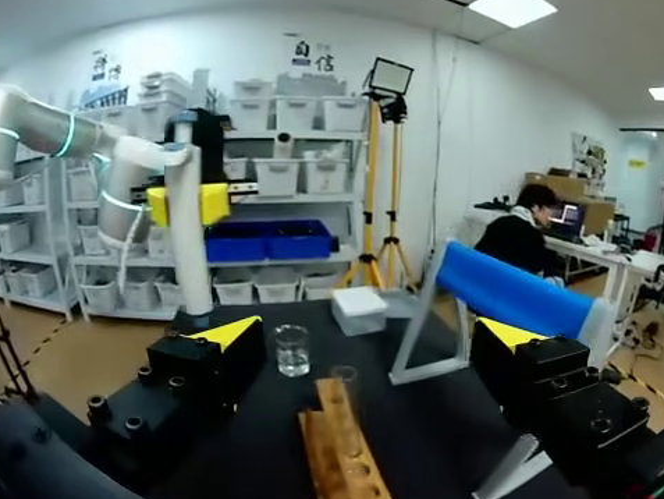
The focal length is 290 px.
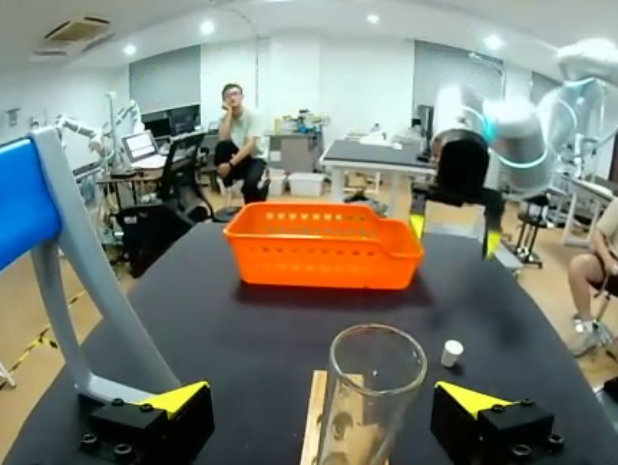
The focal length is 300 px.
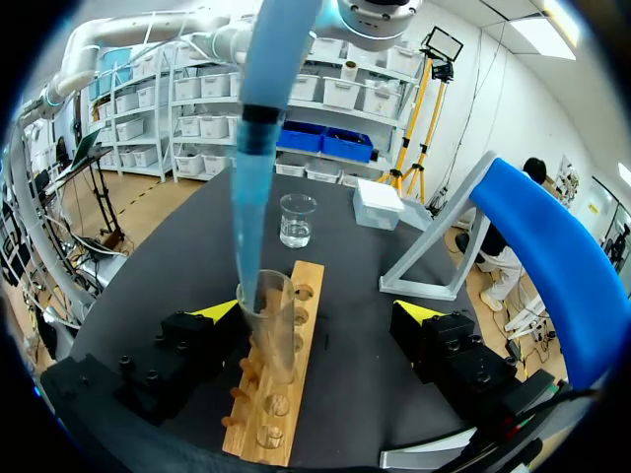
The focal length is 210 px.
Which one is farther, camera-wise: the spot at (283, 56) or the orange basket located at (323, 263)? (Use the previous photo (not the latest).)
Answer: The spot at (283, 56)
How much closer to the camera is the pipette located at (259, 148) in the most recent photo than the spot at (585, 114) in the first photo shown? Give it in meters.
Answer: 2.76 metres
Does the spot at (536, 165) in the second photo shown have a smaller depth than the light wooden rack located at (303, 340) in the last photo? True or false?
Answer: False
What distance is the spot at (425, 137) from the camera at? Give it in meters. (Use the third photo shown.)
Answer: 1.89 metres
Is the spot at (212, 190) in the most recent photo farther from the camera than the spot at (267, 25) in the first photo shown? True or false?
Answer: False
